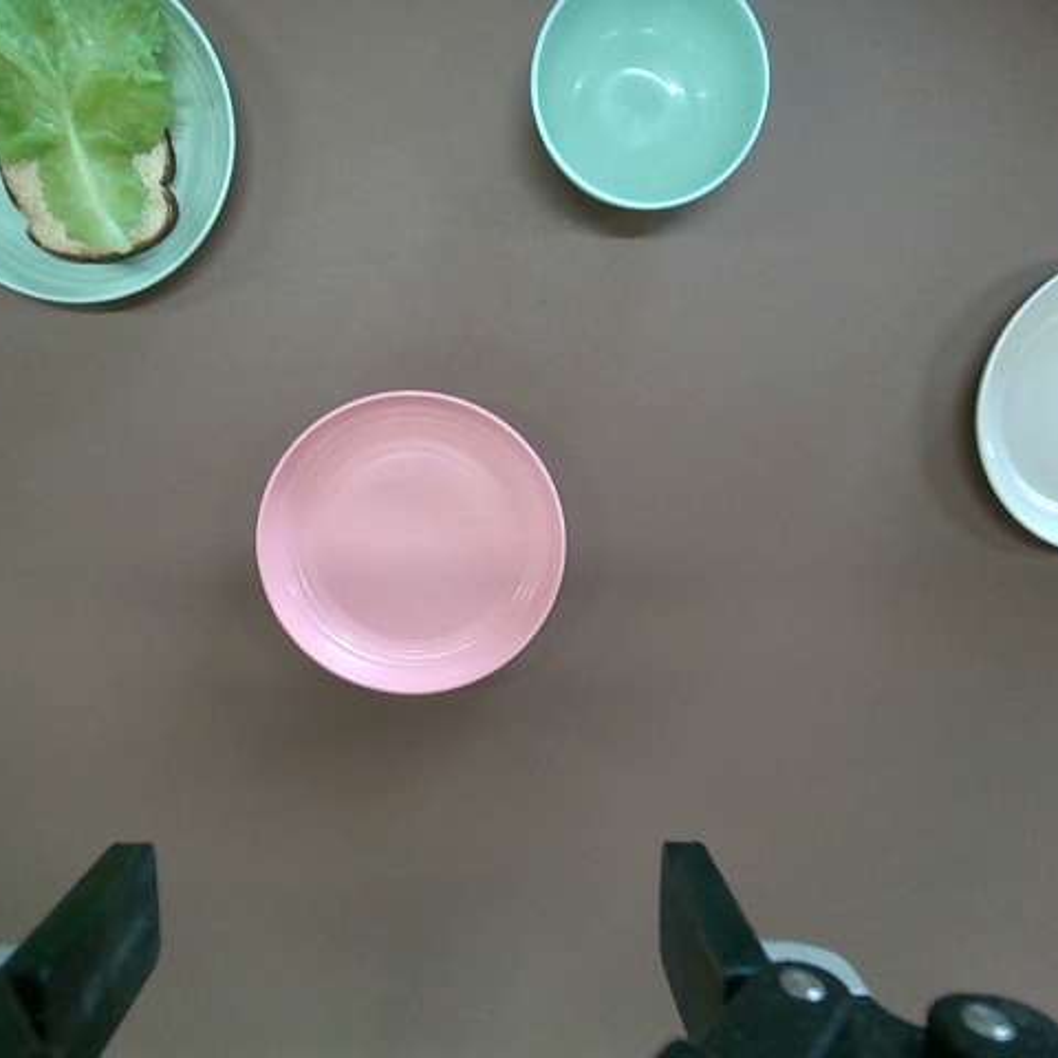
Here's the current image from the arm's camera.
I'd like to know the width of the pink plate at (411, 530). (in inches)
Approximately 7.7 in.
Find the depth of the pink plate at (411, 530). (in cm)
Approximately 57.0 cm.
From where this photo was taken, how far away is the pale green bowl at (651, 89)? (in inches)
Approximately 19.9 in.
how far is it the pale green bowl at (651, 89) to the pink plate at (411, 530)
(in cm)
Approximately 30.7 cm.
